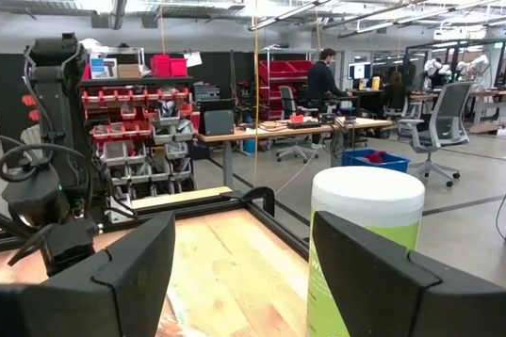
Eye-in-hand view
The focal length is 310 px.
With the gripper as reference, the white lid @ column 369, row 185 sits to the right.
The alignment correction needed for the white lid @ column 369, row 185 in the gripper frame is 0.142 m right and 0.063 m down.
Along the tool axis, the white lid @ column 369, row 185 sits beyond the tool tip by 0.179 m.
